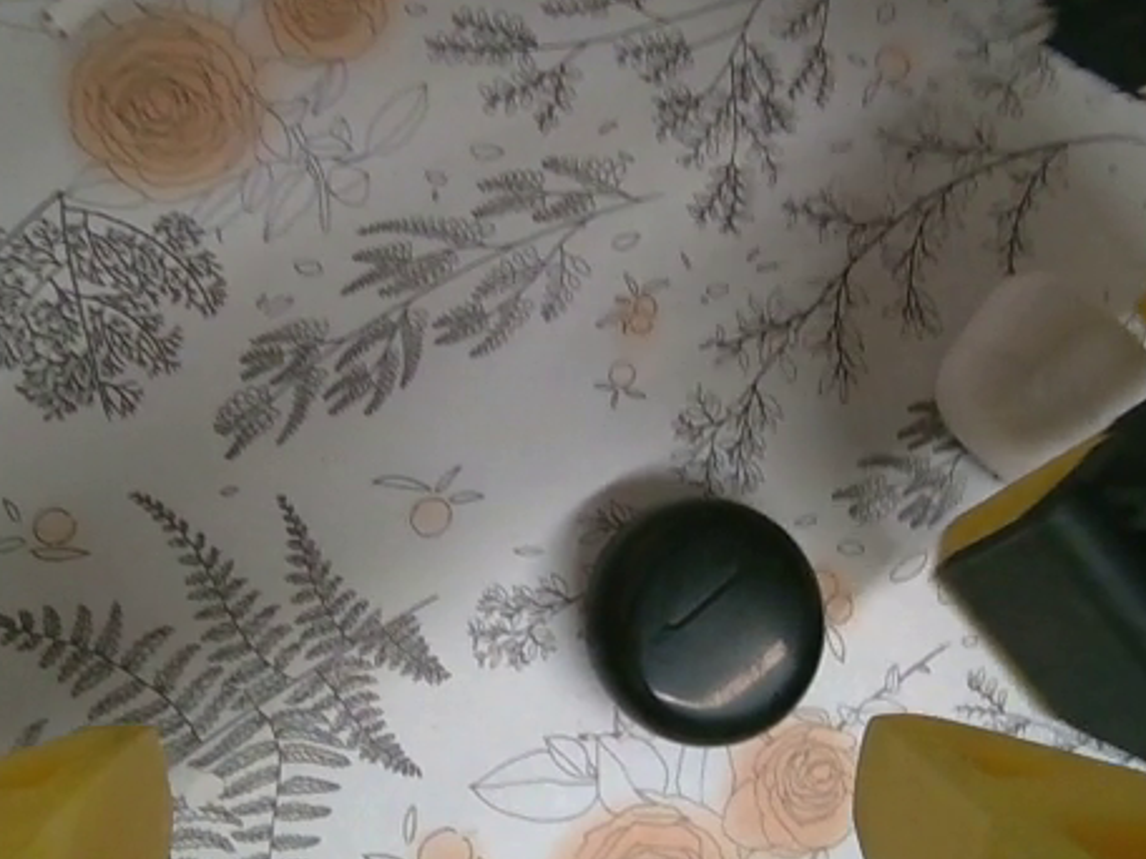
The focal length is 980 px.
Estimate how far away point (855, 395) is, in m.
0.225
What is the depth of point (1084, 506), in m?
0.137
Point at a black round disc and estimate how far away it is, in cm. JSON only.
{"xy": [707, 619], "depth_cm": 19.0}
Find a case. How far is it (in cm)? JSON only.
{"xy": [1039, 375], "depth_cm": 21.1}
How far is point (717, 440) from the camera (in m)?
0.217
